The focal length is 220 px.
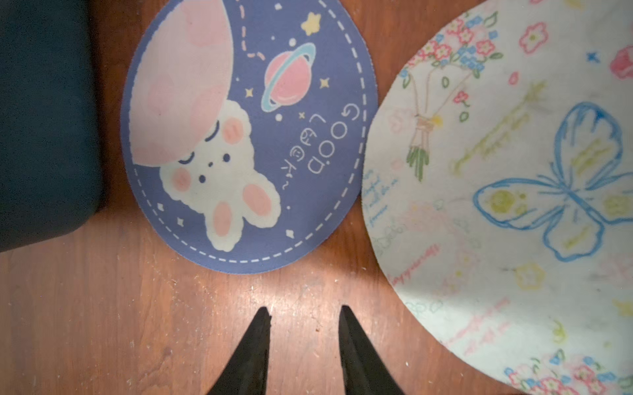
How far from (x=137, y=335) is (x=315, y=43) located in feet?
0.76

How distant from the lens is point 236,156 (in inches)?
5.46

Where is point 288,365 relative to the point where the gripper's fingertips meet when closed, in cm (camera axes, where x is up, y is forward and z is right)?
(-5.0, 4.5, -1.2)

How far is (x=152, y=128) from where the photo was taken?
0.15 m

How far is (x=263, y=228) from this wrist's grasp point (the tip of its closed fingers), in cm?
5.9

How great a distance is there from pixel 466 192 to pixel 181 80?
0.18 meters

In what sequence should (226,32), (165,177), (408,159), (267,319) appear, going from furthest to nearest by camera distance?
(165,177), (226,32), (408,159), (267,319)

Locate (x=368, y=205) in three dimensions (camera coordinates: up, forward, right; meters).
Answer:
(-0.005, 0.119, 0.033)

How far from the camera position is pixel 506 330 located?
10.7 cm

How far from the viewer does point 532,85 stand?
3.83 inches

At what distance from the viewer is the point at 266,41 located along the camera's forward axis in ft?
0.42

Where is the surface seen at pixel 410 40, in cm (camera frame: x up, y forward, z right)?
(7.1, 11.0, 5.2)

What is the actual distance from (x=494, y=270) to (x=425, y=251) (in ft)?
0.10

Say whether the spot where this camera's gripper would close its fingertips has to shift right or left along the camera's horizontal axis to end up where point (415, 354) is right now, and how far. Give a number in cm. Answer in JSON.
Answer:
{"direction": "right", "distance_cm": 5.8}

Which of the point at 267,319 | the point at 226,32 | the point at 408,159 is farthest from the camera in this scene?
the point at 226,32

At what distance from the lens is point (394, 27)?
0.11 metres

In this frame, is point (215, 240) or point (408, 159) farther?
point (215, 240)

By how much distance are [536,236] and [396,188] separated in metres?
0.06

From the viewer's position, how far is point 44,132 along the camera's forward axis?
0.14 meters

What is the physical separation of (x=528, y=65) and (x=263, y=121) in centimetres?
12.9

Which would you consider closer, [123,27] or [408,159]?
[408,159]

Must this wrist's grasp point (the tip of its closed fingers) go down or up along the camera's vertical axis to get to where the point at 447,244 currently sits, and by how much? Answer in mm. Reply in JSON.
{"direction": "up", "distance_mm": 27}

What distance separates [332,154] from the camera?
12.3 centimetres

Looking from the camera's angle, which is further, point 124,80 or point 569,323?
point 124,80

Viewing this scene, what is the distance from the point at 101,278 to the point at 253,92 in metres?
0.19

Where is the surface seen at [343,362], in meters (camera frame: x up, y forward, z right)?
(-0.064, 0.090, 0.015)

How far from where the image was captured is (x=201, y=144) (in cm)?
14.5
